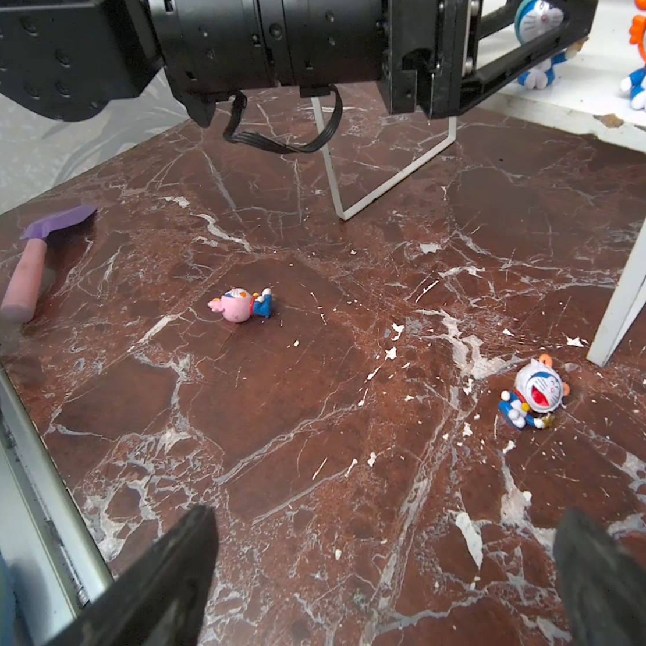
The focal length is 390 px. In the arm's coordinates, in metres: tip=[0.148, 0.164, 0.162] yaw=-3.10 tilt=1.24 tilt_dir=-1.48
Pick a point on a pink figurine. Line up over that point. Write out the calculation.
Pink figurine: at (238, 304)
Going straight down, the gripper lands at: (418, 621)
Offset right in the picture ≈ -0.139 m
Offset up in the picture ≈ 0.207 m
Picture right, in the arm's axes = (cos(yaw), sin(yaw)) = (cos(-3.10), sin(-3.10)) = (-0.999, -0.042)
Picture up, in the arm's axes = (-sin(yaw), cos(yaw)) = (0.042, -0.999)
Move = offset right * picture right + offset up * picture up = -0.139 * (-0.999, -0.042) + 0.207 * (0.042, -0.999) = (0.148, -0.201) m
Target = tip + move = (0.148, 0.164) + (0.148, -0.201) = (0.296, -0.037) m
Length of the move = sqrt(0.148^2 + (-0.201)^2) = 0.250 m
Lined up before moving (within 0.02 m)? 0.250 >= 0.02, so no
